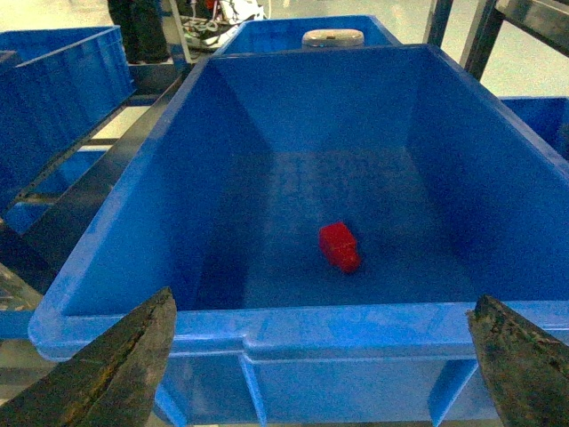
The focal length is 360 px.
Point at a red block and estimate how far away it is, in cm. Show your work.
Location: (339, 244)
Endpoints: (326, 226), (355, 270)
Span in the image = sqrt((355 - 326)^2 + (270 - 226)^2) = 53 px
Real span: about 6.2 cm
Distance from the camera = focal length * real span / span in the image = 360 * 6.2 / 53 = 42.1 cm
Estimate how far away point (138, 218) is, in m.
0.283
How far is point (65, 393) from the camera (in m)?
0.063
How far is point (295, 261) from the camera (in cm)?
44.1
